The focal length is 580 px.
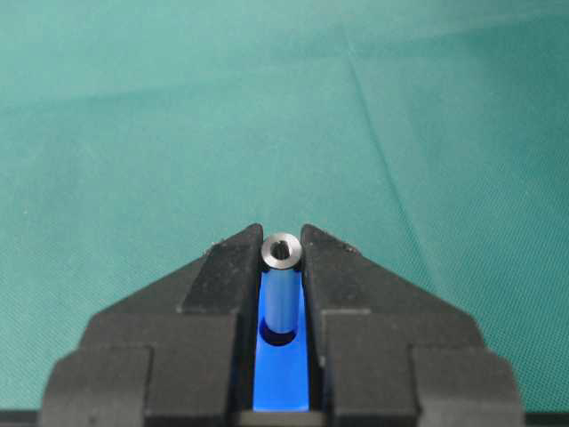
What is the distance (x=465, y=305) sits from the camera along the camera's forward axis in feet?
0.831

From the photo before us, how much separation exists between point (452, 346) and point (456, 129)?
24.3 centimetres

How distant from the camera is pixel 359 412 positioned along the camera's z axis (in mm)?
80

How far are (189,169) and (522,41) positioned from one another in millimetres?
210

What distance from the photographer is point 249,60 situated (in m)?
0.340

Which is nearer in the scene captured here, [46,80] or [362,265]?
[362,265]

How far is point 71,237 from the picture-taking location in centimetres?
27.8

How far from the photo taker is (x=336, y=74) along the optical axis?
1.088 ft

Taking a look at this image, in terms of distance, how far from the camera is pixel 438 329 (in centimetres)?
8.9

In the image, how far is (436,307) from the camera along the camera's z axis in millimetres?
98

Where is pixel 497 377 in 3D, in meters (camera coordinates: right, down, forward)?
(0.030, 0.022, 0.080)

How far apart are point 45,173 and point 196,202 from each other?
8.2 centimetres

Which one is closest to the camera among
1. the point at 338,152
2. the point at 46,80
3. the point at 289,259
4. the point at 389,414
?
the point at 389,414

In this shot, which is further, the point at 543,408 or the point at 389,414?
the point at 543,408

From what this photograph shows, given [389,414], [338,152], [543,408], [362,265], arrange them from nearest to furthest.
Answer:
[389,414], [362,265], [543,408], [338,152]

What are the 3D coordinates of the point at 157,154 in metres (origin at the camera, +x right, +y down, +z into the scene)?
(-0.065, -0.036, 0.304)

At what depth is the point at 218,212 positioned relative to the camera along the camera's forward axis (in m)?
0.284

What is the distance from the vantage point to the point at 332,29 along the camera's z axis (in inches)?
13.83

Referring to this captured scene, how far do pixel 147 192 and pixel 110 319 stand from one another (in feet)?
0.682

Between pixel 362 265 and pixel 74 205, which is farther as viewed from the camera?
pixel 74 205

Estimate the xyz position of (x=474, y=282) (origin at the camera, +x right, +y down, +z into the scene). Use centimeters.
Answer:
(8.7, 2.7, 25.9)

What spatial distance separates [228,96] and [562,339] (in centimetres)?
20.8

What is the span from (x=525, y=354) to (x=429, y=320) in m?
0.172
